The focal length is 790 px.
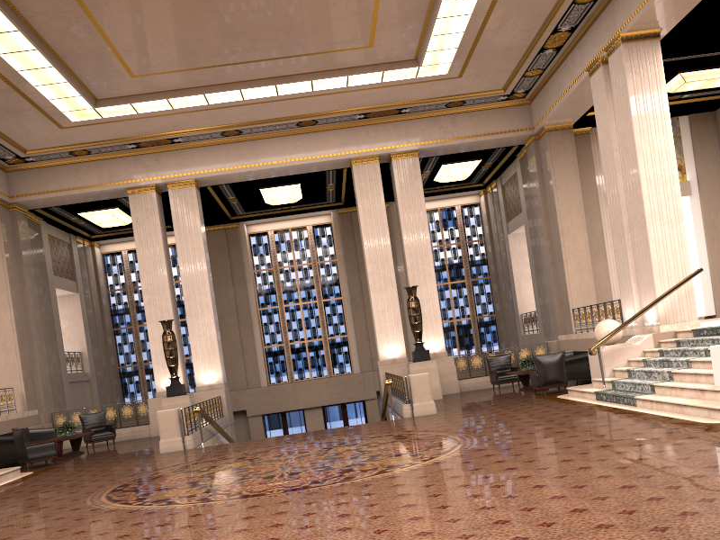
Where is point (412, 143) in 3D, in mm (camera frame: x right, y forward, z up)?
(1351, 20820, 3210)

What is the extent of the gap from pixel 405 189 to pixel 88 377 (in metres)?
11.7

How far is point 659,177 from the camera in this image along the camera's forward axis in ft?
47.5

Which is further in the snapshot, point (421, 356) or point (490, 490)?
point (421, 356)

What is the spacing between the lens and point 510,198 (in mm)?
25049

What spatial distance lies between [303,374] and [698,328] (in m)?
16.4

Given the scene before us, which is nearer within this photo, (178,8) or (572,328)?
(178,8)

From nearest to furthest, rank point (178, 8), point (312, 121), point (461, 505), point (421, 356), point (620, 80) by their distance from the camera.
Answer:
point (461, 505) < point (178, 8) < point (620, 80) < point (421, 356) < point (312, 121)

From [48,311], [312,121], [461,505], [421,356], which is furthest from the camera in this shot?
[48,311]

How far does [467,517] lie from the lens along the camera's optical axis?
5.85 meters

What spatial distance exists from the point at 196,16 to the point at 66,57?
2.73m

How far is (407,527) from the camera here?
5.77 meters

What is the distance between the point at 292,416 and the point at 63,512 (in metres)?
18.1

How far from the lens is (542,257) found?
844 inches

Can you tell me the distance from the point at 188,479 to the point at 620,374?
7.67 m

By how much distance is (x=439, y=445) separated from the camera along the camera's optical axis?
10362mm

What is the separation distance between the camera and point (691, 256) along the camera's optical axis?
21340mm

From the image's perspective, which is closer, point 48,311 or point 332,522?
point 332,522

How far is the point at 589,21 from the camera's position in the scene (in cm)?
1626

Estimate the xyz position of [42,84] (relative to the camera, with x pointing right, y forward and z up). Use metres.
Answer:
(-6.08, 15.72, 3.53)

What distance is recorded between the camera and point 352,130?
20812 mm

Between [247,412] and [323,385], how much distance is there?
8.85 feet

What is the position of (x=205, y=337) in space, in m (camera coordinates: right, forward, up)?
(-3.96, 20.27, -1.72)
